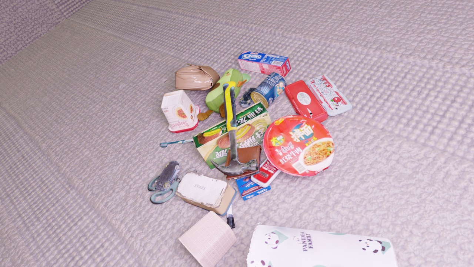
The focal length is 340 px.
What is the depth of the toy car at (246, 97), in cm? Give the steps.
Opposite edges: (255, 87), (241, 106)
Actual size ≈ 8.2 cm
Apparent size = sqrt((255 - 241)^2 + (106 - 87)^2) = 24 px
Depth = focal length * actual size / apparent size = 340 * 8.2 / 24 = 116.2 cm
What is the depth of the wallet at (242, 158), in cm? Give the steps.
Opposite edges: (225, 163), (260, 162)
Actual size ≈ 10.1 cm
Apparent size = sqrt((260 - 225)^2 + (163 - 162)^2) = 35 px
Depth = focal length * actual size / apparent size = 340 * 10.1 / 35 = 98.1 cm
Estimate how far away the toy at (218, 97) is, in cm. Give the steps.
Opposite edges: (237, 69), (203, 120)
Actual size ≈ 21.9 cm
Apparent size = sqrt((237 - 203)^2 + (120 - 69)^2) = 61 px
Depth = focal length * actual size / apparent size = 340 * 21.9 / 61 = 122.1 cm
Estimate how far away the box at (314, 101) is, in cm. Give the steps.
Opposite edges: (294, 108), (338, 90)
Actual size ≈ 15.6 cm
Apparent size = sqrt((338 - 294)^2 + (108 - 90)^2) = 48 px
Depth = focal length * actual size / apparent size = 340 * 15.6 / 48 = 110.5 cm
